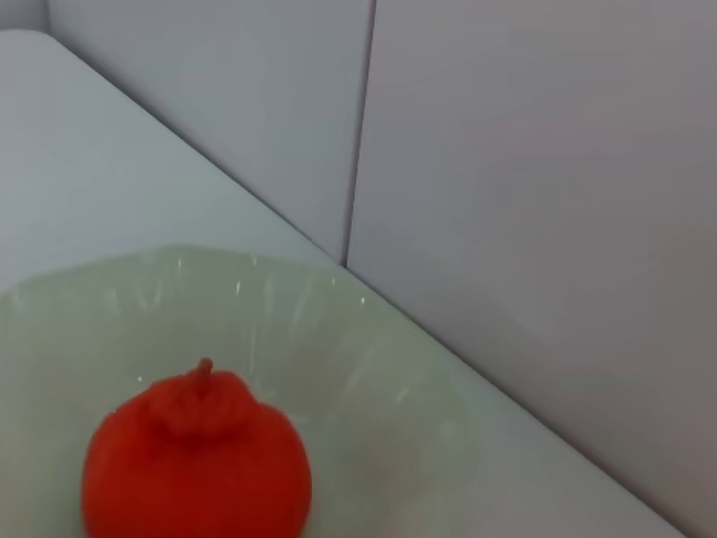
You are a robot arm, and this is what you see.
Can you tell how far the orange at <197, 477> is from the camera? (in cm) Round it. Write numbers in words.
Thirty-two centimetres.
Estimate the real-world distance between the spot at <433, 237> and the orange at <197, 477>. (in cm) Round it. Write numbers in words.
Nineteen centimetres.
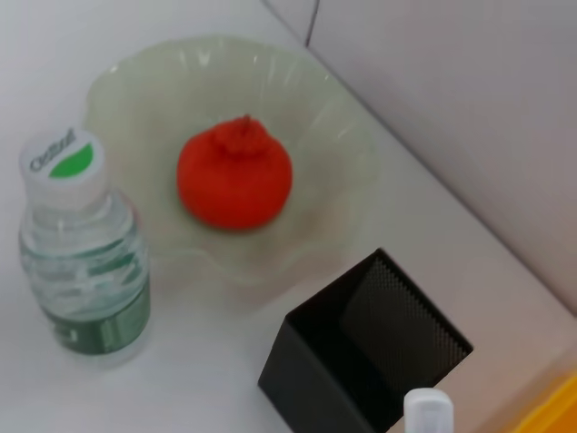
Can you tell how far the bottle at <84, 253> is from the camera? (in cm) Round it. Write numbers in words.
Twenty-five centimetres.
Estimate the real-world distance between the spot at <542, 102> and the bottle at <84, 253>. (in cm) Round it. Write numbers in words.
Thirty-one centimetres.
